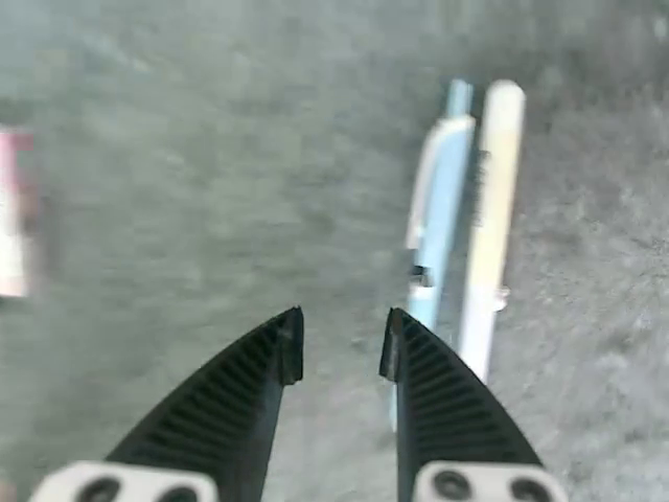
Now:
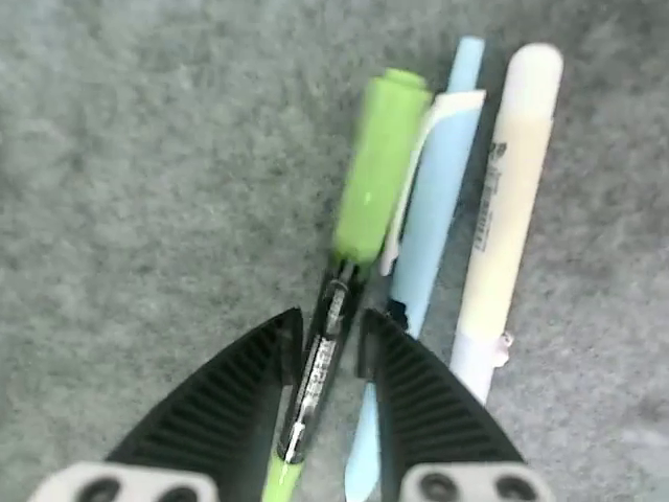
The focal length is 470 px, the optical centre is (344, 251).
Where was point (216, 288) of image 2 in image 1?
[292, 267]
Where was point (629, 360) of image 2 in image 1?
[597, 304]
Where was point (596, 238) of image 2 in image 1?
[563, 215]
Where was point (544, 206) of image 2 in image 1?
[523, 194]
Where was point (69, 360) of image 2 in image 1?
[189, 326]
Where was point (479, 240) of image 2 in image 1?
[477, 219]
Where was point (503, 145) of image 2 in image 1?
[487, 153]
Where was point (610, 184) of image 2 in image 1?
[569, 176]
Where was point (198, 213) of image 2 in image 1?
[279, 215]
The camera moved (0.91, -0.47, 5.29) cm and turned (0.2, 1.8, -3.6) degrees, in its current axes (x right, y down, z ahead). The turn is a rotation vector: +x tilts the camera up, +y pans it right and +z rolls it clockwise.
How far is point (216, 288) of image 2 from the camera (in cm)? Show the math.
Match in image 1: (292, 267)
Lens distortion: small
With the camera's turn undone = (292, 267) rotated by (-0.2, -1.8, 3.6) degrees = (276, 265)
Disparity in x = 276 − 216 = 60 px
Pixels from centre = 276 − 344 = -68 px
Depth = (focal length × move right − pixels from centre × move ahead) / disparity = (470 × 0.91 − (-68) × 5.29) / 60 = (427.7 − (-359.72)) / 60 = 787.42 / 60 = 13.1 cm
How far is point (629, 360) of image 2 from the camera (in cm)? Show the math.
Match in image 1: (597, 304)
Lens distortion: small
With the camera's turn undone = (597, 304) rotated by (-0.2, -1.8, 3.6) degrees = (575, 320)
Disparity in x = 575 − 629 = -54 px
Pixels from centre = 575 − 344 = 231 px
Depth = (focal length × move right − pixels from centre × move ahead) / disparity = (470 × 0.91 − 231 × 5.29) / (-54) = (427.7 − 1221.99) / (-54) = -794.29 / (-54) = 14.7 cm
